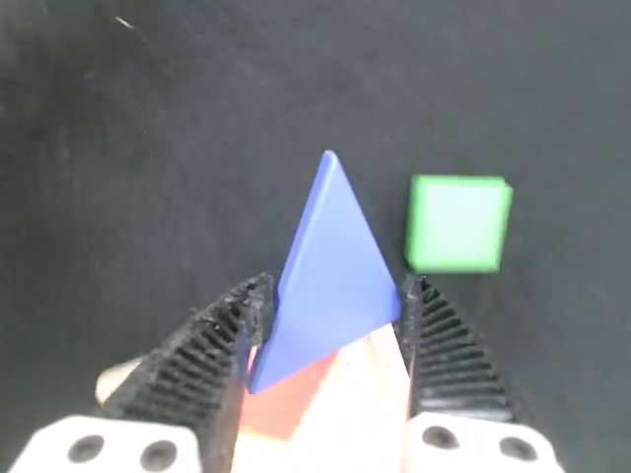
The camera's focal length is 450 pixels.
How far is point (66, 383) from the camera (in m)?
0.177
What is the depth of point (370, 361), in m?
0.195
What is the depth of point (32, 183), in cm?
15.7
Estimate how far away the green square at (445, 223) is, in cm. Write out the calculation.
Real size: about 3.9 cm
Endpoints: (405, 223), (506, 225)
Size in pixels = sqrt((506 - 405)^2 + (225 - 223)^2) = 101 px
Depth = focal length * real size / size in pixels = 450 * 3.9 / 101 = 17.4 cm
